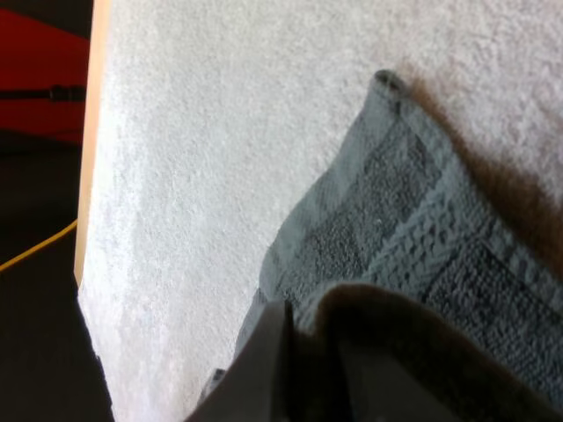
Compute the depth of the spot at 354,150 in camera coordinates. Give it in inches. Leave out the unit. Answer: 8.4
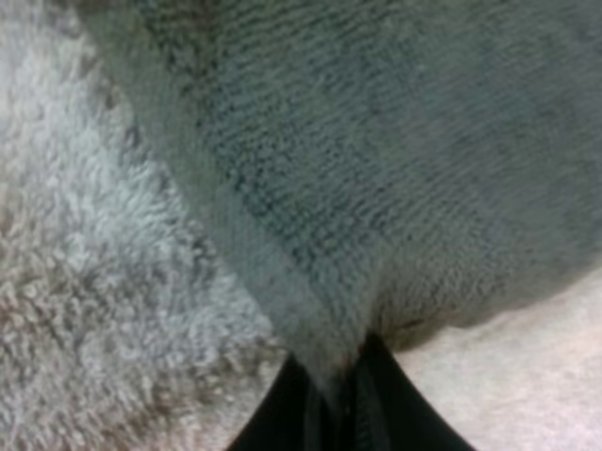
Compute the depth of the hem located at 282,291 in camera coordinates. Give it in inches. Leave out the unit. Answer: 4.1
